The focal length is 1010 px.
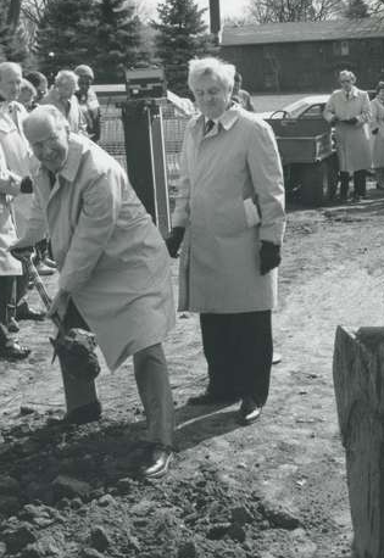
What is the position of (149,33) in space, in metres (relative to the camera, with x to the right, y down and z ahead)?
(-1.96, -11.30, 45.72)

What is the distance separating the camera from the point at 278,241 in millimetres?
5055

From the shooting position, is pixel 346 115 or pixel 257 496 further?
pixel 346 115

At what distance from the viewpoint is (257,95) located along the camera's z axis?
57.0 m

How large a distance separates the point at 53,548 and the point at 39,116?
1.85m

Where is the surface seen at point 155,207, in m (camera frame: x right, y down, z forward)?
(-0.37, -0.71, 10.04)

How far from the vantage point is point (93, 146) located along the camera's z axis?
4631 millimetres

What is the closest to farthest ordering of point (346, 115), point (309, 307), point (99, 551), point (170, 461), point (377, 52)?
point (99, 551) < point (170, 461) < point (309, 307) < point (346, 115) < point (377, 52)

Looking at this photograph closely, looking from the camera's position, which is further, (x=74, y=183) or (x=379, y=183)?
(x=379, y=183)

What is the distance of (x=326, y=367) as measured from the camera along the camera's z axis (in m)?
6.31

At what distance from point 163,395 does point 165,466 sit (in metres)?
0.32

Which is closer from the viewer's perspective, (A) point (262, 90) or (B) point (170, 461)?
(B) point (170, 461)

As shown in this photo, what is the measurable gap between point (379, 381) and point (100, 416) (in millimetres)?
2552

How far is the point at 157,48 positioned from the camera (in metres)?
42.1

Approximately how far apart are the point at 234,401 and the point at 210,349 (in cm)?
34

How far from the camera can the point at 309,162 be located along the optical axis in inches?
517

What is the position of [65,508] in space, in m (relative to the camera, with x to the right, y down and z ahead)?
(-0.53, 0.96, 4.28)

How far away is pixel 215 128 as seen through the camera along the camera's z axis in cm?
514

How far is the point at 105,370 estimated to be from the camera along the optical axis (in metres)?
6.54

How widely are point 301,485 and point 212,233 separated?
4.54 feet

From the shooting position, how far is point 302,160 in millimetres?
13085

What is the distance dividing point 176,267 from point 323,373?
149 inches

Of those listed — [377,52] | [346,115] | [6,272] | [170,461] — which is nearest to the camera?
[170,461]
